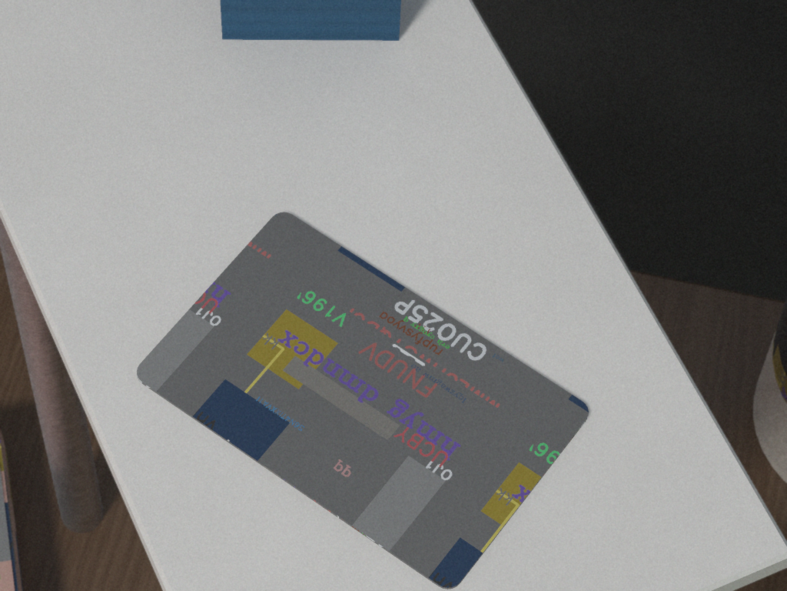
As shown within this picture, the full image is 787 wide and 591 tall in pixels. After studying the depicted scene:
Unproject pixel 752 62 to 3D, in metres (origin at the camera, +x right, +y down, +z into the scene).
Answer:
(0.183, -0.118, 1.182)

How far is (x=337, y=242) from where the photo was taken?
20.73 inches

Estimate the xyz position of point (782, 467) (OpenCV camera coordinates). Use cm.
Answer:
(13.2, 5.8, 79.0)

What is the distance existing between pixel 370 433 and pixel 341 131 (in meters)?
0.079

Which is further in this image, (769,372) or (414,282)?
(769,372)

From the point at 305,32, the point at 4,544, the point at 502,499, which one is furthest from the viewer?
the point at 4,544

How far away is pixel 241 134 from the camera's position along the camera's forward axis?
54.1cm

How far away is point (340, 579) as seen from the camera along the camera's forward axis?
1.592 ft

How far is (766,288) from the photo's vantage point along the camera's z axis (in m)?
1.360

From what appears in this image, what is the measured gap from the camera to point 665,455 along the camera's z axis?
50.2 cm

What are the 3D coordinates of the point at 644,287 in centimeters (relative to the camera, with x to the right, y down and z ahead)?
(9.0, -0.3, 83.2)

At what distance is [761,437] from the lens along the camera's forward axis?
0.799m

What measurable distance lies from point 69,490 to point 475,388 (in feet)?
0.897

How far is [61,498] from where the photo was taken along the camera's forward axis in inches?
29.82

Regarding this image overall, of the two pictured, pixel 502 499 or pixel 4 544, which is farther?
pixel 4 544

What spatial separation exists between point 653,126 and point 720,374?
44.9cm

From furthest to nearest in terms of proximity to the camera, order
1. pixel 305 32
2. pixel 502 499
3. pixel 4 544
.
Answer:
pixel 4 544 > pixel 305 32 > pixel 502 499

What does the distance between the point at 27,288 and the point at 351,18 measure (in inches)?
5.62

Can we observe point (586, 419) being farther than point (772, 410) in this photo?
No

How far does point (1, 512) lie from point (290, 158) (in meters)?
0.257

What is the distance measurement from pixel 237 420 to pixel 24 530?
0.294m

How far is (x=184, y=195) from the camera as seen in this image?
0.532m

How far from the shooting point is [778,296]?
1.365m
